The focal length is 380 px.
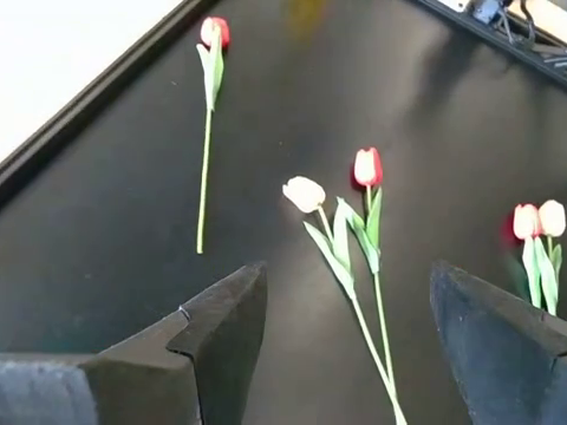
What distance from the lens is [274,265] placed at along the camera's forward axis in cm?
43.9

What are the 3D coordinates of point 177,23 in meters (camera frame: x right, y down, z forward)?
(-0.144, -0.261, 0.542)

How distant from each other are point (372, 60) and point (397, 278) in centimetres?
33.2

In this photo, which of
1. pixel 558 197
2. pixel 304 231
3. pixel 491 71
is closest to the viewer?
pixel 304 231

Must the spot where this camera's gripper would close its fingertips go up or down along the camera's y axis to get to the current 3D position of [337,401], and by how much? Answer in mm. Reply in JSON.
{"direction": "down", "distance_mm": 177}

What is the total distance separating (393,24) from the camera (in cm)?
60.4

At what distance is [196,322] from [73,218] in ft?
1.394

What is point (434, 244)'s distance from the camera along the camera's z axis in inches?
18.42

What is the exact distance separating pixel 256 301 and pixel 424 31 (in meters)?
0.651

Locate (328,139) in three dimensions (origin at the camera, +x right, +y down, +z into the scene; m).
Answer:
(0.062, -0.097, 0.510)

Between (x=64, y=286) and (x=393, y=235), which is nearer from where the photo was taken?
(x=64, y=286)

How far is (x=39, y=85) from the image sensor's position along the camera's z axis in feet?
1.588

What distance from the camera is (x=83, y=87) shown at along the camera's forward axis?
1.591 ft

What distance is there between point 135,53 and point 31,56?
12.1 centimetres

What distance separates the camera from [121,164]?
1.530 ft

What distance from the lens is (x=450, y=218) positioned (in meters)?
0.484

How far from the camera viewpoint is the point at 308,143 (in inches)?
19.84

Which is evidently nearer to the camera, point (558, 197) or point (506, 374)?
point (506, 374)

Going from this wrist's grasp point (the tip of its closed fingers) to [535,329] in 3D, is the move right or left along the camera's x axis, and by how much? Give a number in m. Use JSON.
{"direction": "right", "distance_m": 0.024}

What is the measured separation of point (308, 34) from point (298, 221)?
0.986 ft

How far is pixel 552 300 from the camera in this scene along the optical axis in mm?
443

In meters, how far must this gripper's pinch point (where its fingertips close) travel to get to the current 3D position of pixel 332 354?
0.330

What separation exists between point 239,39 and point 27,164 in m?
0.313

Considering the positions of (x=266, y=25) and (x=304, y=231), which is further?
(x=266, y=25)

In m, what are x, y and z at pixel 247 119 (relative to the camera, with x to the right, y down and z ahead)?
(-0.045, -0.121, 0.508)

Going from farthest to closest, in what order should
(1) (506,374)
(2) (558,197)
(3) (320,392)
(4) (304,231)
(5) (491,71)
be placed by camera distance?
1. (5) (491,71)
2. (2) (558,197)
3. (4) (304,231)
4. (3) (320,392)
5. (1) (506,374)

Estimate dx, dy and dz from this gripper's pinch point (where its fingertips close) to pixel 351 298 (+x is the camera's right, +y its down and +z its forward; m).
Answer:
(0.057, 0.076, 0.318)
